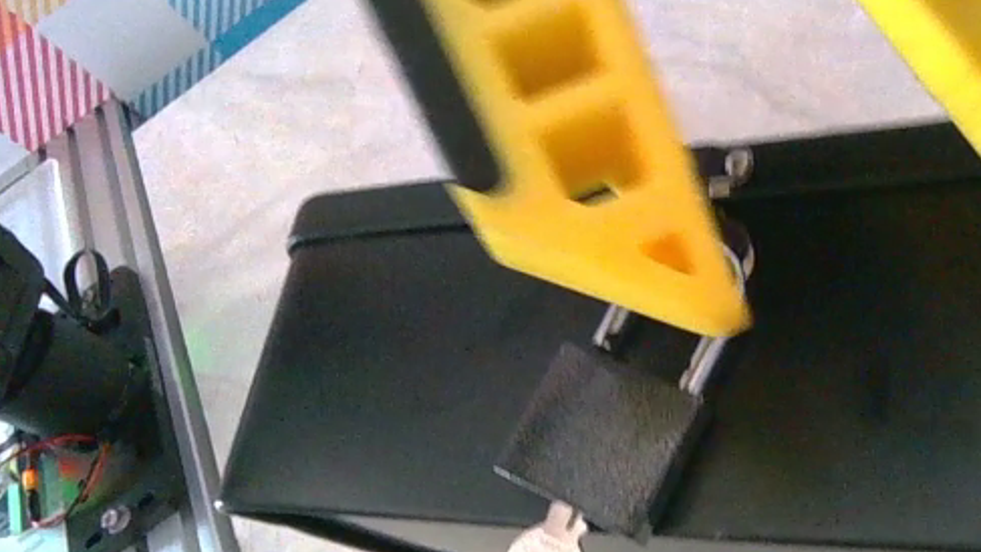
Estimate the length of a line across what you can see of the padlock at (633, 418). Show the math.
True span: about 3.1 cm
Endpoints: (546, 373), (691, 448)
Span in the image = sqrt((691 - 546)^2 + (448 - 373)^2) = 163 px
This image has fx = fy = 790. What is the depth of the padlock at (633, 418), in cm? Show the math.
Distance = focal length * true span / span in the image = 790 * 3.1 / 163 = 15.0 cm
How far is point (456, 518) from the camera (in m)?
0.158
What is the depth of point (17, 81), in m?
0.619
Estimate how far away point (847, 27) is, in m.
0.414
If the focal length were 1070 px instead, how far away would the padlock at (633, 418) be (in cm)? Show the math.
Distance = focal length * true span / span in the image = 1070 * 3.1 / 163 = 20.3 cm
